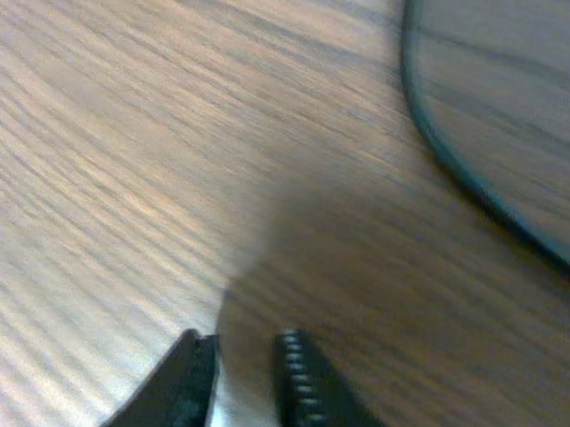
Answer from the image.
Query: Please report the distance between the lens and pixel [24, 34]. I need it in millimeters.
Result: 132 mm
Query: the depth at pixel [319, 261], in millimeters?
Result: 108 mm
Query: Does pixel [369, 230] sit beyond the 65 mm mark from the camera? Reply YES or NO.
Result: YES
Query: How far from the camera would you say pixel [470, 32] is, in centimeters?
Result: 10.9 cm
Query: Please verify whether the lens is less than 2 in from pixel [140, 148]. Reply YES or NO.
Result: NO
